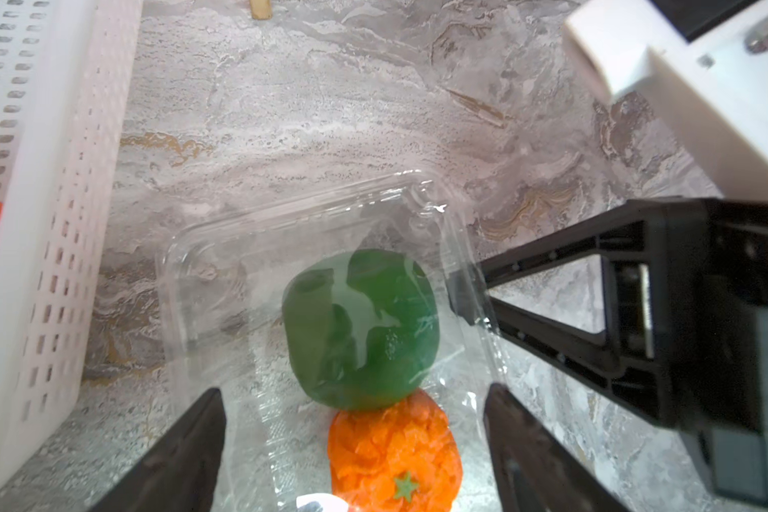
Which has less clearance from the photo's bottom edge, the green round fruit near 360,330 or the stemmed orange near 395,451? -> the stemmed orange
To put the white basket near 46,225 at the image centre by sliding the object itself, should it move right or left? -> right
